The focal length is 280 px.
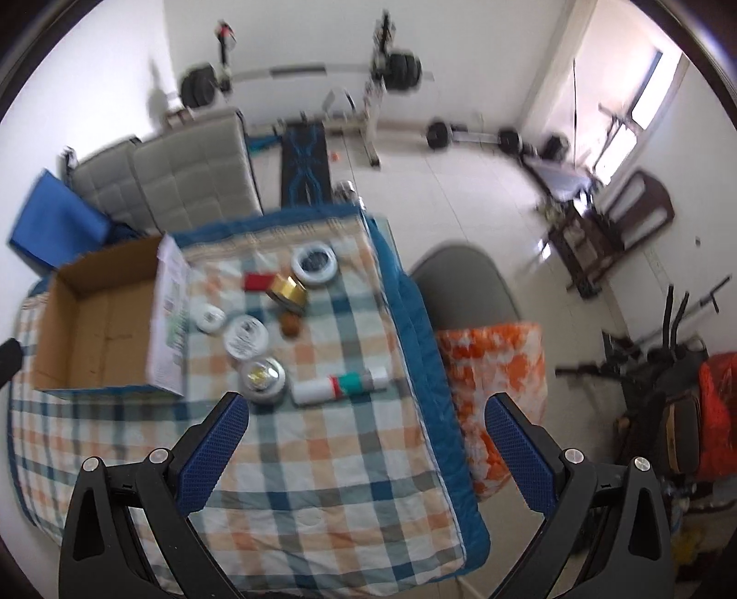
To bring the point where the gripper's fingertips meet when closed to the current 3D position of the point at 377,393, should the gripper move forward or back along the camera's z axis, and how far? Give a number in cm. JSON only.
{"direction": "forward", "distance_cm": 26.4}

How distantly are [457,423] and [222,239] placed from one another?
0.51 metres

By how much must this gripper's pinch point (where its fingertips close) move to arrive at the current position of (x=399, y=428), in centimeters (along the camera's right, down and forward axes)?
(4.6, 12.5, 24.2)

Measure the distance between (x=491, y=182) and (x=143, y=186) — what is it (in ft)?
6.92

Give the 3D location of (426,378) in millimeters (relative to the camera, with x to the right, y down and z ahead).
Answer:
(90, 96, 402)

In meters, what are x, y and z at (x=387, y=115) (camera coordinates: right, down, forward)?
(0.180, -1.596, 1.880)

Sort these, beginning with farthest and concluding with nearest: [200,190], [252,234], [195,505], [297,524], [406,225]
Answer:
1. [406,225]
2. [200,190]
3. [252,234]
4. [297,524]
5. [195,505]

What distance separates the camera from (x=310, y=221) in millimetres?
489

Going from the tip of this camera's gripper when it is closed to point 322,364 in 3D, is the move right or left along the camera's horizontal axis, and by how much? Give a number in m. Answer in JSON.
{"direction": "left", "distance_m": 0.061}

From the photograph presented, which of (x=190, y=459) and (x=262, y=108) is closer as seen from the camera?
(x=190, y=459)

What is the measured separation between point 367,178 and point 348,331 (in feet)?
5.00

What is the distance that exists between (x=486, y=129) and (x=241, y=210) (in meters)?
2.36

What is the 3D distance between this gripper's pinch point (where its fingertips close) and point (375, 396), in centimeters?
27.4

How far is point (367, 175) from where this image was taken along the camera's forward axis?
1.67 meters

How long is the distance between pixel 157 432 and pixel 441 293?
487 millimetres

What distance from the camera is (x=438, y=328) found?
0.42m

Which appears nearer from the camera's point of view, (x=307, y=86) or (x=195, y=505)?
(x=195, y=505)

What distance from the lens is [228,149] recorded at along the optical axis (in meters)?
0.62

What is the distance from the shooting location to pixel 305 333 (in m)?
0.41

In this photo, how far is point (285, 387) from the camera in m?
0.38

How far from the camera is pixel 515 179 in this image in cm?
189.4

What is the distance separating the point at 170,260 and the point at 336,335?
0.30m

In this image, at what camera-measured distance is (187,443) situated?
0.07 metres

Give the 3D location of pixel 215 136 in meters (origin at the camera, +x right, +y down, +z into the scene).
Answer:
(-0.398, -0.469, 0.568)

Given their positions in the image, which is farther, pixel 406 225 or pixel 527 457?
pixel 406 225

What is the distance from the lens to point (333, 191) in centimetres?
143.8

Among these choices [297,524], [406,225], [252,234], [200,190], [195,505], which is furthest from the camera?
[406,225]
